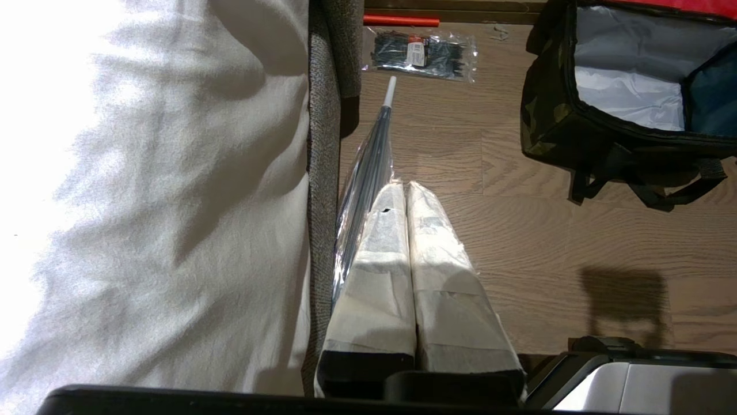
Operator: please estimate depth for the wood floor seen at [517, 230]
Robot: The distance between the lens and the wood floor seen at [517, 230] is 67.2 centimeters.
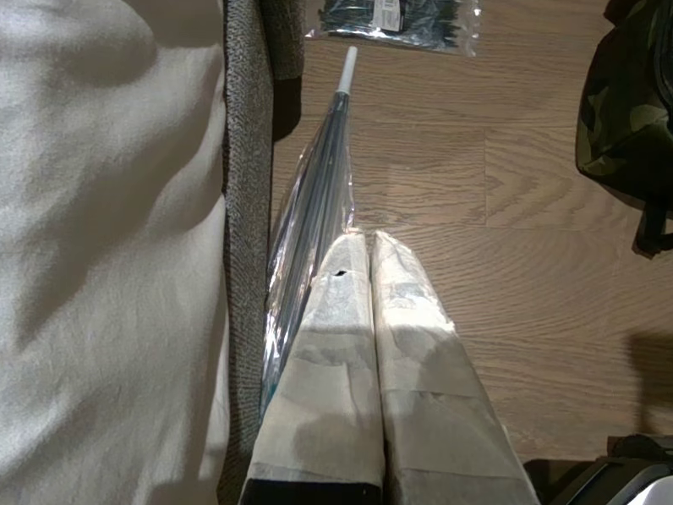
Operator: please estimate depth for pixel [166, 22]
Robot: The distance between the lens and pixel [166, 22] is 23.1 centimeters.
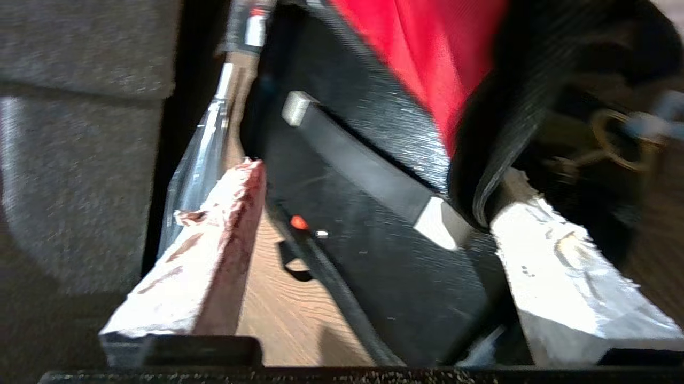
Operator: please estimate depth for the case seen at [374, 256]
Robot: The distance between the lens and the case seen at [374, 256] is 23.3 centimeters.
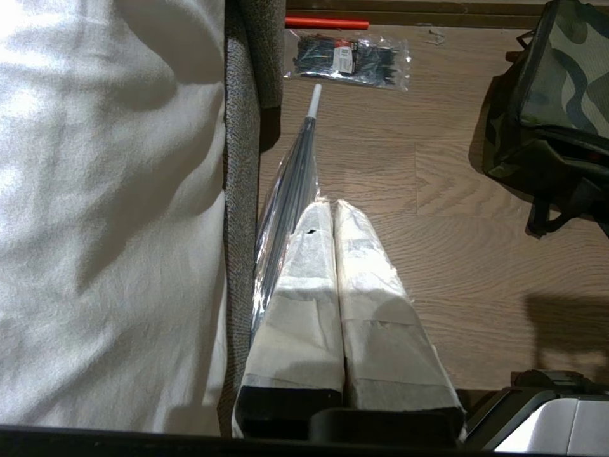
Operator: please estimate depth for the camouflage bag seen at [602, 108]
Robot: The distance between the lens and the camouflage bag seen at [602, 108] is 54.6 centimeters.
